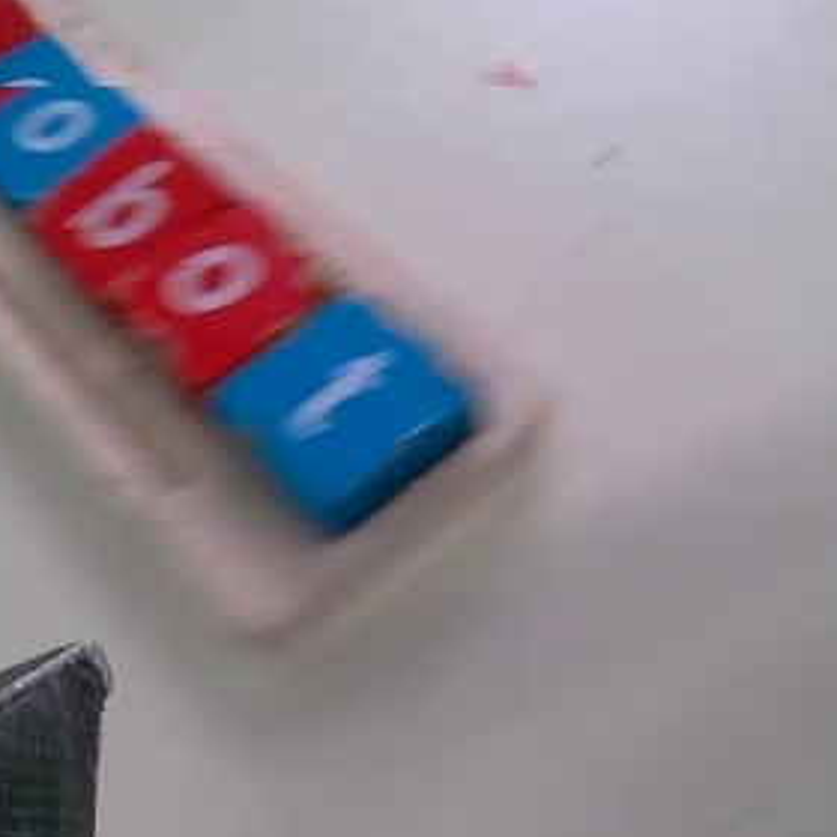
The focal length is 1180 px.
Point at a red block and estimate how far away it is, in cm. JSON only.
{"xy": [225, 285], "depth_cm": 18.4}
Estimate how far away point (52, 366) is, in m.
0.198
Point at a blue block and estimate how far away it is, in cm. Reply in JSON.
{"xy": [345, 411], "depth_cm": 17.2}
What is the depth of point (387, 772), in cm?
16.2
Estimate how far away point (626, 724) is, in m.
0.160
